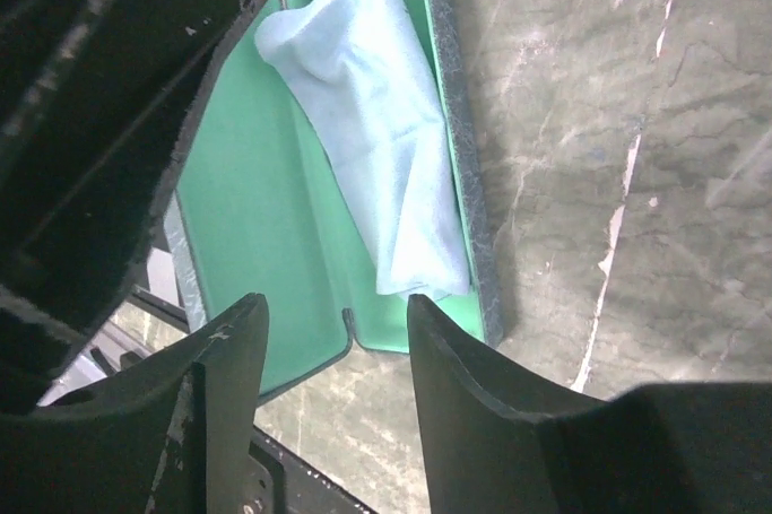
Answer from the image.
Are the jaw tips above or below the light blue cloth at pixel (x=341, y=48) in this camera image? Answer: Below.
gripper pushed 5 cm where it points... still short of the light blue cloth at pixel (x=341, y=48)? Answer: Yes.
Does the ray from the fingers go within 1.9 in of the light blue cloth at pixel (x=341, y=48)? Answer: Yes.
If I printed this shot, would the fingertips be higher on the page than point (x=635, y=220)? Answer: No.
